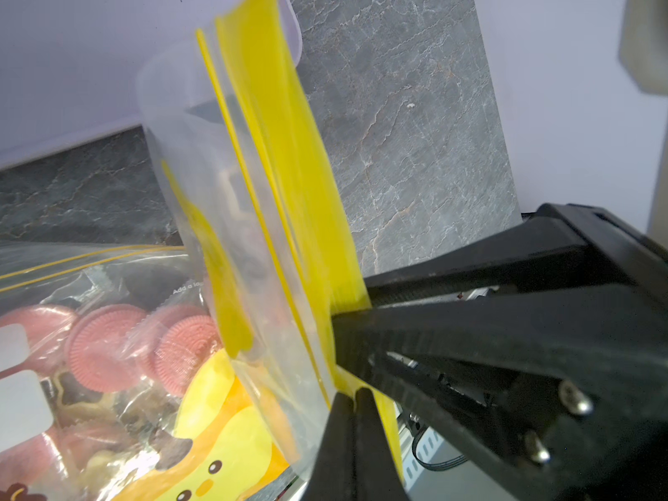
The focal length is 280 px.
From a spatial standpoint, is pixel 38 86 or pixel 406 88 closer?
pixel 38 86

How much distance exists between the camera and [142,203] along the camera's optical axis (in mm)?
193

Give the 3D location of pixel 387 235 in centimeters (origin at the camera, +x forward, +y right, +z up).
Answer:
(30.5, 6.0, 1.5)

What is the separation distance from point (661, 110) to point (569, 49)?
0.13 m

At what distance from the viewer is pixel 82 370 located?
0.16 m

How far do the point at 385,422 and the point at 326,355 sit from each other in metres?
0.03

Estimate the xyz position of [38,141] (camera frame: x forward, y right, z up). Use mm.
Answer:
(165, -165, 57)

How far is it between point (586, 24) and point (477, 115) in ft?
0.50

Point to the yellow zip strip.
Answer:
[289, 174]

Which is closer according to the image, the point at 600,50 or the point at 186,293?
the point at 186,293

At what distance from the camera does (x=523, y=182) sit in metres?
0.47

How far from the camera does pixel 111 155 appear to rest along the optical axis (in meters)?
0.18

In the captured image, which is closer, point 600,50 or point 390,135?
point 390,135

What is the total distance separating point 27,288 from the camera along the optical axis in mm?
166

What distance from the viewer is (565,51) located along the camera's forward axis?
0.36 m

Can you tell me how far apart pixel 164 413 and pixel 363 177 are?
23.4cm

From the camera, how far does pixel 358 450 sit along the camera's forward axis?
7.0 centimetres

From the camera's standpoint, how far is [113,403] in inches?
6.27
